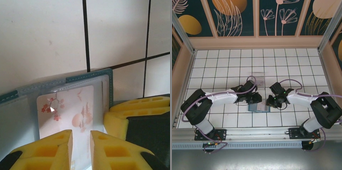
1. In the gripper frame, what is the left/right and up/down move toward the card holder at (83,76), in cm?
right: 0 cm, then up: 2 cm
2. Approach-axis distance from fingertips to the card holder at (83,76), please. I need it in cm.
5 cm
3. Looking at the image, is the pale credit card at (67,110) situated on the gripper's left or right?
left
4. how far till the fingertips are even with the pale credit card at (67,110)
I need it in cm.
3 cm
